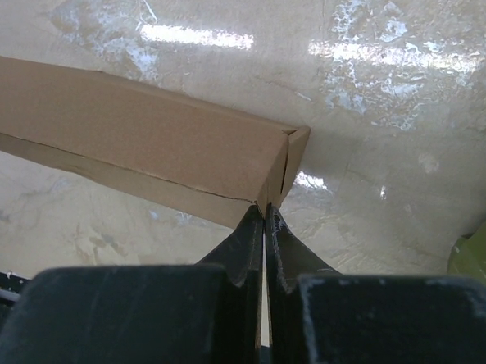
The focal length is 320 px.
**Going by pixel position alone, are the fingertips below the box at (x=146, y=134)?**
yes

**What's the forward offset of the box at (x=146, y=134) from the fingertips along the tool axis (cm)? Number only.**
1.8

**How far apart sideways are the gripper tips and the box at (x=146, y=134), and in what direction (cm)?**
5.0 left

